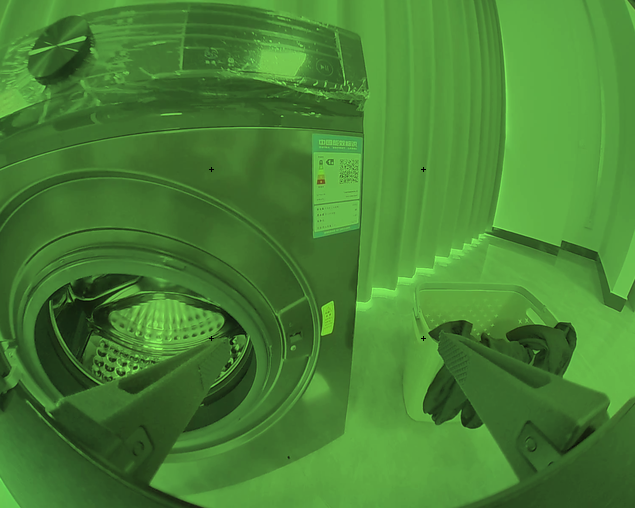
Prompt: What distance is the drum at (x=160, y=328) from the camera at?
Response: 459mm

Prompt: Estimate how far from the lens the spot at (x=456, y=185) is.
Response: 1210mm

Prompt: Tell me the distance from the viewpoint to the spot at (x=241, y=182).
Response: 182mm

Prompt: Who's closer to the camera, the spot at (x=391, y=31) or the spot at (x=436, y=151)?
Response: the spot at (x=391, y=31)

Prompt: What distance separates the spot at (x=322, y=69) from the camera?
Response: 166mm

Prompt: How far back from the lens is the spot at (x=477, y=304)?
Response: 587mm

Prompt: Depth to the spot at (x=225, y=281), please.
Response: 219mm

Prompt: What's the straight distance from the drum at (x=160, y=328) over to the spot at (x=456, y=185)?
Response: 1596mm

